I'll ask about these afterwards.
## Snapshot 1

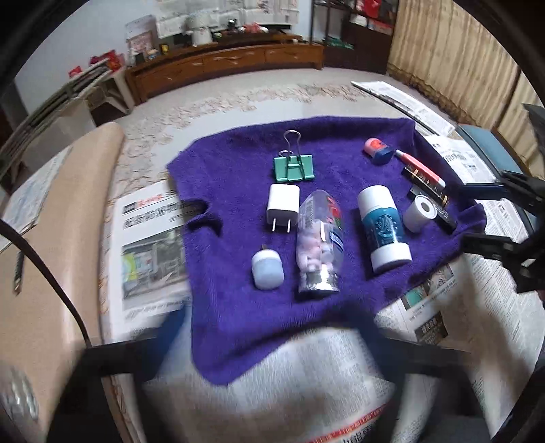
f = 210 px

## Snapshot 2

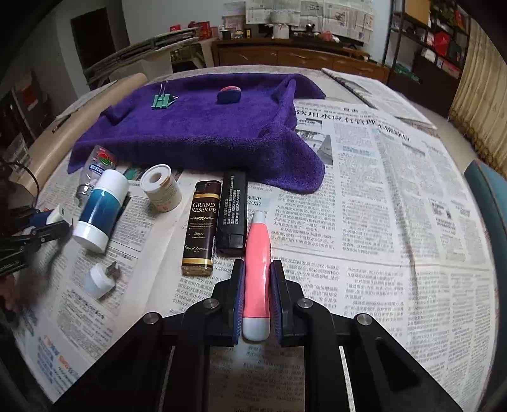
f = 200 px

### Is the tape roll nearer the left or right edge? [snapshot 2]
left

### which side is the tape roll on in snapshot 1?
right

